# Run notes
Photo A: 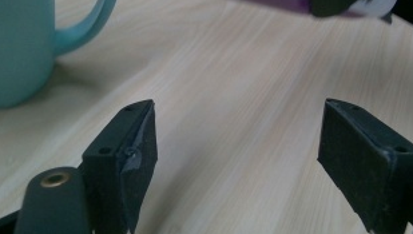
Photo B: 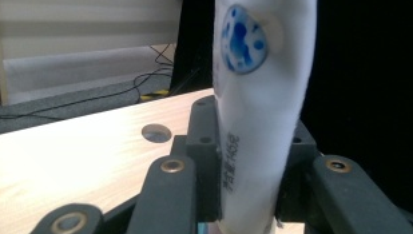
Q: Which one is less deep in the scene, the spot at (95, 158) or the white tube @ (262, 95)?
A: the white tube @ (262, 95)
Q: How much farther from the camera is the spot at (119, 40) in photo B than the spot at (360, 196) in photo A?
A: 63.1 in
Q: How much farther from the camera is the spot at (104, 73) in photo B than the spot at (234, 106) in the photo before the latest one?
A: 68.5 in
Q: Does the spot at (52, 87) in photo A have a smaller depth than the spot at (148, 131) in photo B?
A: yes
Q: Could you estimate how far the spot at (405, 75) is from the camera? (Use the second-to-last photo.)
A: about 11.9 in
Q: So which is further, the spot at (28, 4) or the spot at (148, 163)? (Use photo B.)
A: the spot at (28, 4)
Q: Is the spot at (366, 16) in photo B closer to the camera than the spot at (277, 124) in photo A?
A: no
